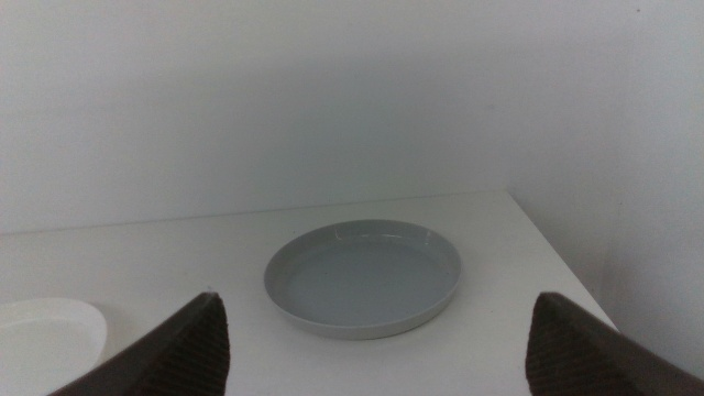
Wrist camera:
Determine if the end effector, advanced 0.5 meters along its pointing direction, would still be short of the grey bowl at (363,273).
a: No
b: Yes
a

